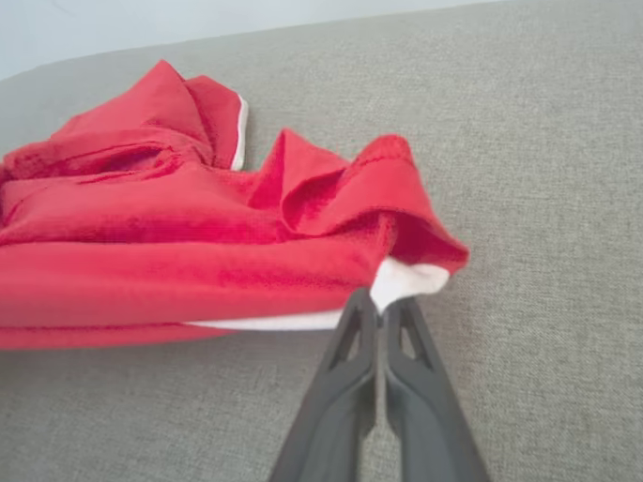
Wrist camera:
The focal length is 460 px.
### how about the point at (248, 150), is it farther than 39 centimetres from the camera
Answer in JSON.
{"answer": false}

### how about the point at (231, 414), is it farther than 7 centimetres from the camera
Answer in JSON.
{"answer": true}

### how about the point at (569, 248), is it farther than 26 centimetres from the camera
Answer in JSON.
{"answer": false}

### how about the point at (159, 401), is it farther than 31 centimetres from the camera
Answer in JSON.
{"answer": false}

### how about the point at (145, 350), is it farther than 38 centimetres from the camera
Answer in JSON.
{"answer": false}

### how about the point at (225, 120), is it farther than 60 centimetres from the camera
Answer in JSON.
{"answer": false}

